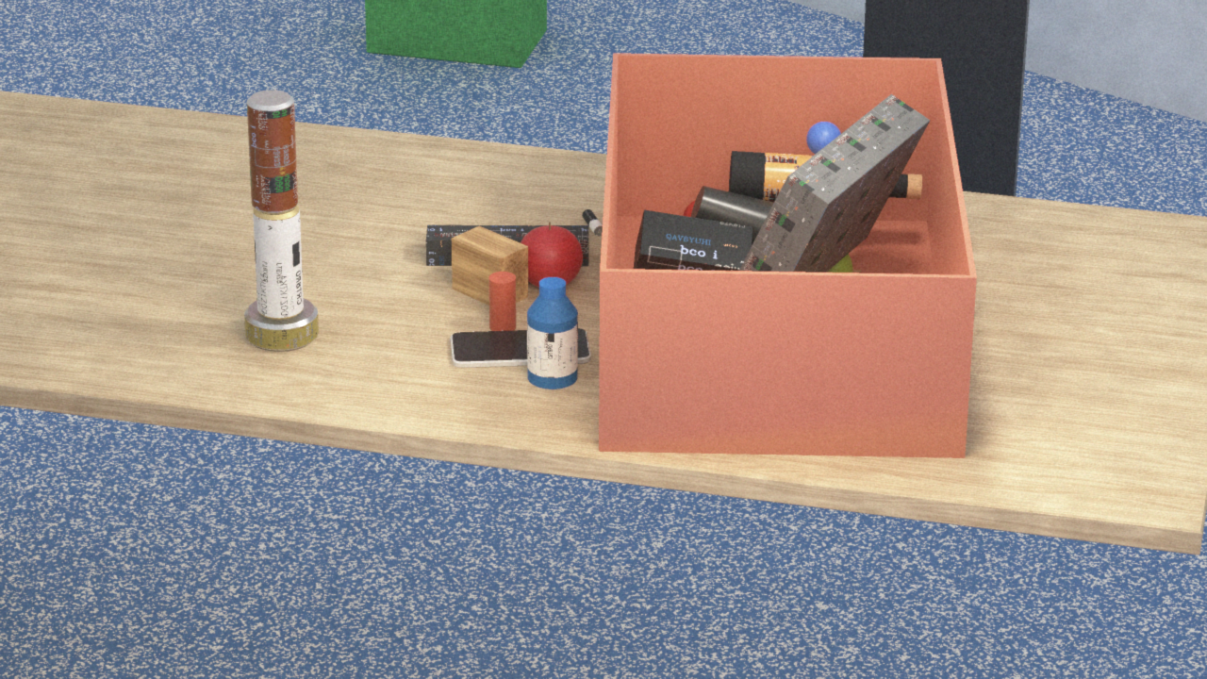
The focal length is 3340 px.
[request] From where this photo was taken, how far away is the ball @ 821,136?
(A) 1.6 m (B) 4.0 m (C) 6.4 m (D) 2.5 m
[reply] B
[request] Of the spot at pixel 46,116 and the spot at pixel 263,129, which has the smaller depth?
(A) the spot at pixel 46,116 (B) the spot at pixel 263,129
[reply] B
[request] Next, the distance between the can @ 281,329 and the ball @ 821,136.
(A) 1.3 m (B) 0.7 m
[reply] B
[request] Estimate how far from the lens the block @ 485,260 is.
(A) 3.9 m (B) 1.0 m (C) 2.0 m (D) 0.5 m
[reply] A
[request] Compare the can @ 281,329 with the spot at pixel 736,43: which one is closer to the camera?
(A) the spot at pixel 736,43 (B) the can @ 281,329
[reply] B
[request] If I drew a straight line from the spot at pixel 175,673 to the block @ 485,260, how long would it be?
(A) 0.6 m (B) 1.0 m
[reply] B
[request] Estimate how far from the lens the spot at pixel 505,134 is.
(A) 12.7 m (B) 6.3 m (C) 25.5 m
[reply] B
